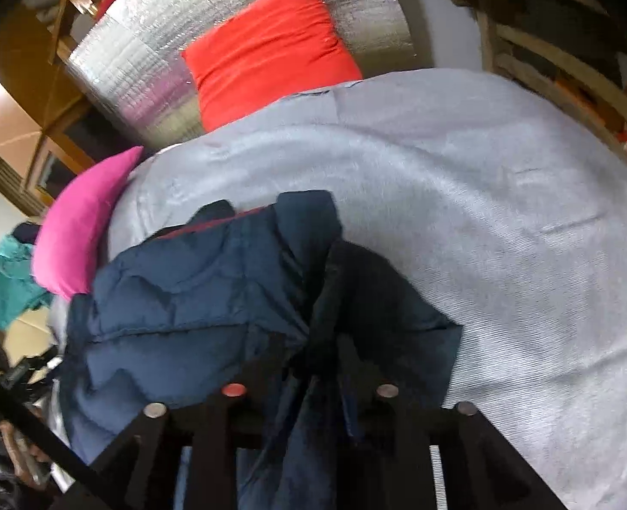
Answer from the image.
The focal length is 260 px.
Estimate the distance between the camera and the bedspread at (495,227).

17.1 centimeters.

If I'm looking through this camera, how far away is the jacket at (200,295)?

16.8 centimeters.

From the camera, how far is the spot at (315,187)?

28.2 centimeters.

